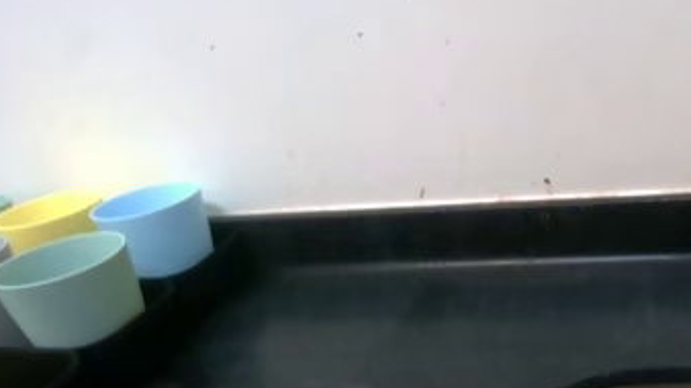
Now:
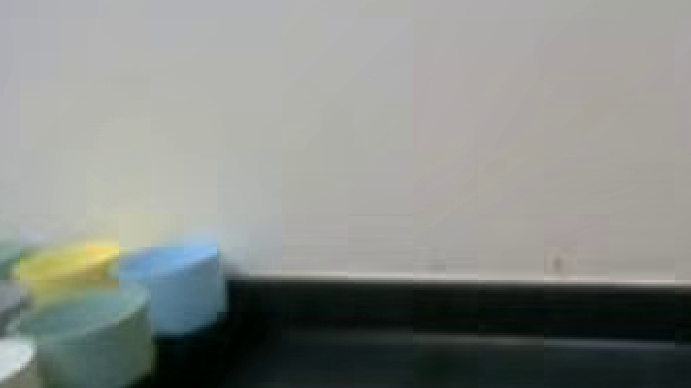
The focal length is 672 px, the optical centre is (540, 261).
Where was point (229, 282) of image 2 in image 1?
[213, 223]
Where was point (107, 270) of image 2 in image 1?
[87, 219]
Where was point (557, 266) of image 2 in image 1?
[546, 184]
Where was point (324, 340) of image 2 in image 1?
[315, 274]
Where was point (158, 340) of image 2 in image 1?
[143, 282]
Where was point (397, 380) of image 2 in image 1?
[391, 309]
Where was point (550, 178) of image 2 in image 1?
[533, 92]
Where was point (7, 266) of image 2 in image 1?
out of view
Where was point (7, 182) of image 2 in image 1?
out of view
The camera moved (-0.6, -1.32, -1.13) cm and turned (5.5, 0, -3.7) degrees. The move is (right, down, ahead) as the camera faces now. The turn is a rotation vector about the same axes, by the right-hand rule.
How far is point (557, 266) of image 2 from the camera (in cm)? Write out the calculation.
In image 1: (546, 184)
Lens distortion: small
Corrected for the turn = (546, 184) rotated by (-5.5, 0, 3.7) degrees = (549, 249)
Disparity in y = 249 − 266 = -17 px
Pixels from centre = 249 − 261 = -12 px
Depth = (focal length × move down − pixels from centre × move ahead) ÷ disparity = (672 × (-1.32) − (-12) × (-1.13)) ÷ (-17) = (-887.04 − 13.56) ÷ (-17) = -900.6 ÷ (-17) = 53.0 cm
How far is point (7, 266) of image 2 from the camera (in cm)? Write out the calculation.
In image 1: out of view, so can't triangulate
Depth by eye ≈ 53.2 cm
